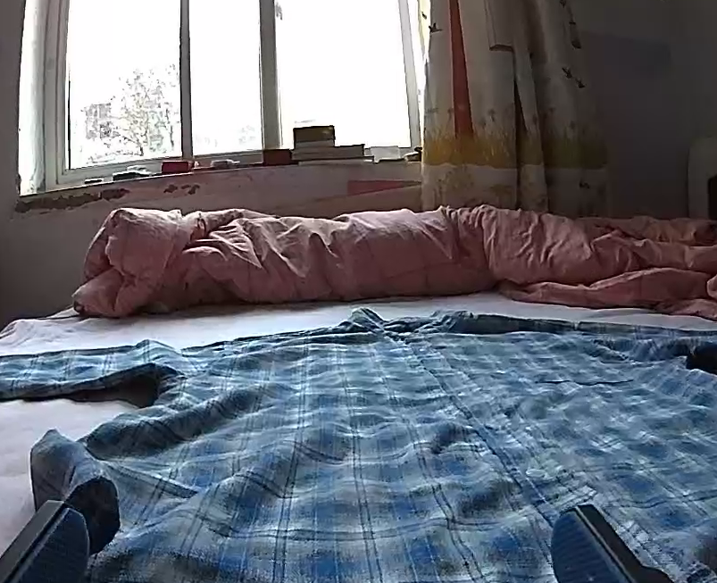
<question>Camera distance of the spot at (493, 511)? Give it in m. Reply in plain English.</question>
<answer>Somewhere near 0.27 m.</answer>
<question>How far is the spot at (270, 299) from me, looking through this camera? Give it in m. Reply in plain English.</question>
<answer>Maybe 1.18 m.</answer>
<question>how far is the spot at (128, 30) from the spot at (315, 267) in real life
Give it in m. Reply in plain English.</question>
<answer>1.15 m or so.</answer>
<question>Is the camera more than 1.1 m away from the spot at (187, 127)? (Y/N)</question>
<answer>Y</answer>
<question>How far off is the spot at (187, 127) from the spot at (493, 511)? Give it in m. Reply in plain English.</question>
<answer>It's about 1.61 m.</answer>
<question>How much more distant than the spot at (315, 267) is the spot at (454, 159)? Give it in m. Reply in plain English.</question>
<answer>Estimated 0.25 m.</answer>
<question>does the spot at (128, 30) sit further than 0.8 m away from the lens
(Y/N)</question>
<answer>Y</answer>
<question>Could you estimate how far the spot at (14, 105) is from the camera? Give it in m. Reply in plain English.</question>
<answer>It's roughly 1.41 m from the lens.</answer>
